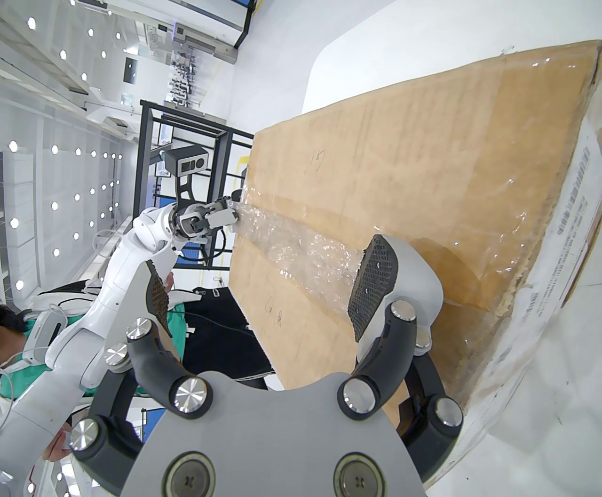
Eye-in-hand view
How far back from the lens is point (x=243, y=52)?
Its depth is about 138.3 inches.

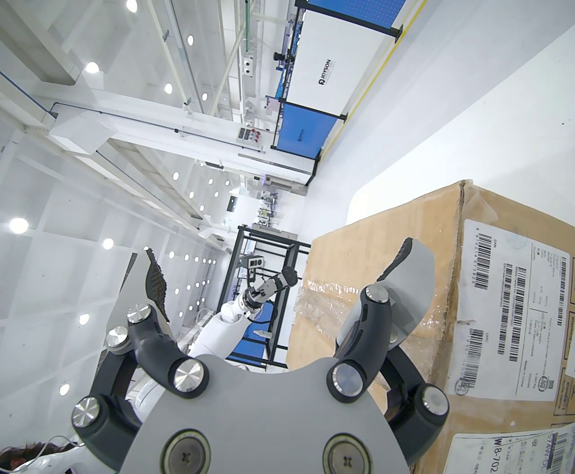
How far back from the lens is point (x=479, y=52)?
Its depth is about 40.0 inches.

